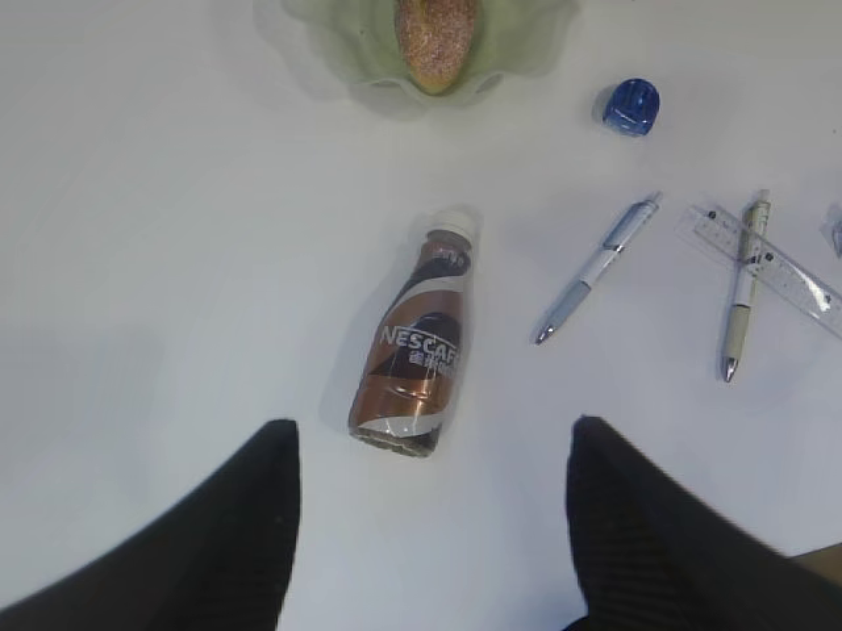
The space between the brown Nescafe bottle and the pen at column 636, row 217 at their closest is 56 millimetres.
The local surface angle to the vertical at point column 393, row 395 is 81°.
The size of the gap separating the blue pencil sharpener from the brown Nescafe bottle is 127 millimetres.
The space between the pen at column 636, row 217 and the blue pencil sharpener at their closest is 49 millimetres.
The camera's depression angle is 76°.
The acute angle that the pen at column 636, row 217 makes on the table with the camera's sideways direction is 50°.
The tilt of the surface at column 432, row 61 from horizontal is 45°.
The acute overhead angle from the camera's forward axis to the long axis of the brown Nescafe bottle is 14°.
